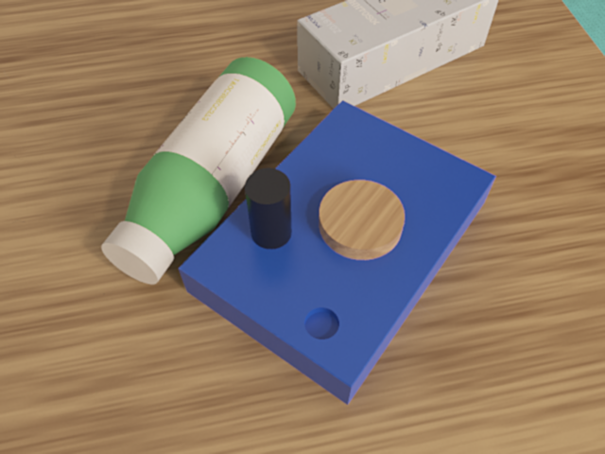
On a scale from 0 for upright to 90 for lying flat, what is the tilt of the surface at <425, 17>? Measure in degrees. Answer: ~90 degrees
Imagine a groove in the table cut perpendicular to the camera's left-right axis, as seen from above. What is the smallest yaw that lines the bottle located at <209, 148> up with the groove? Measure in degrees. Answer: ~26 degrees
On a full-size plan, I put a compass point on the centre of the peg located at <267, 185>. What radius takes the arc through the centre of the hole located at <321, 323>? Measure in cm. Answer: ~5.2 cm
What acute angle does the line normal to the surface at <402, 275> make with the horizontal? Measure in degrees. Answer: ~90 degrees
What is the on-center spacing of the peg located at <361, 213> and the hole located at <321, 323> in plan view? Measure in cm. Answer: ~5.5 cm
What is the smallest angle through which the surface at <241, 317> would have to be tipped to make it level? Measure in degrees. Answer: ~89 degrees
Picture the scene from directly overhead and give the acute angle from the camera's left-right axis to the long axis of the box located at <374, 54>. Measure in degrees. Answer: ~32 degrees
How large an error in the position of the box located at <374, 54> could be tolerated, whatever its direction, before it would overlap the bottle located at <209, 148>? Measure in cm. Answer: ~2.9 cm
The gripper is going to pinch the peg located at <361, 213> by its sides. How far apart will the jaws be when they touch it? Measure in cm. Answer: ~4.0 cm
